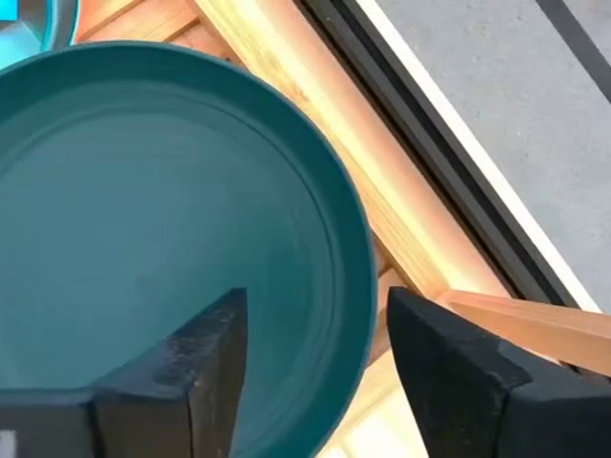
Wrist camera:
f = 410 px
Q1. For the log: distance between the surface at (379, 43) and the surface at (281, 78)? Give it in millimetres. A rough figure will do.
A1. 61 millimeters

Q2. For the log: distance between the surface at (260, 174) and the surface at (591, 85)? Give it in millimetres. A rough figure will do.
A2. 1540 millimeters

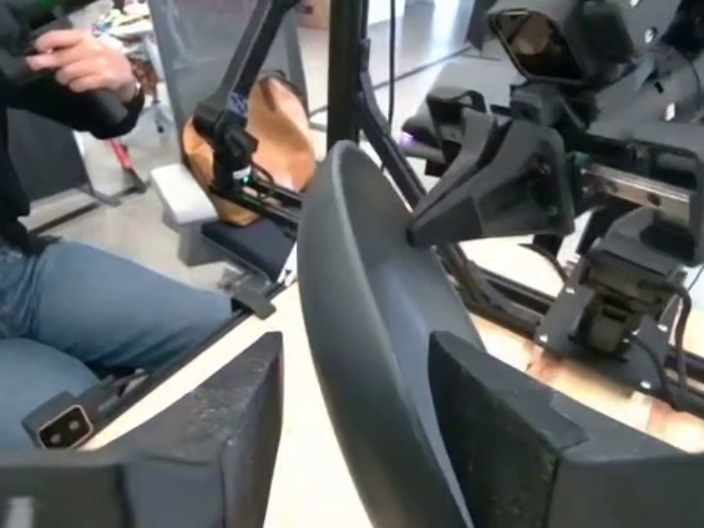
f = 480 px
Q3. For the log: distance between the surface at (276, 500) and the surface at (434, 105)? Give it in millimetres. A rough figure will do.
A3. 352 millimeters

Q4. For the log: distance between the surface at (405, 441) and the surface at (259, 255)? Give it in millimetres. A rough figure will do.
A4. 1071 millimeters

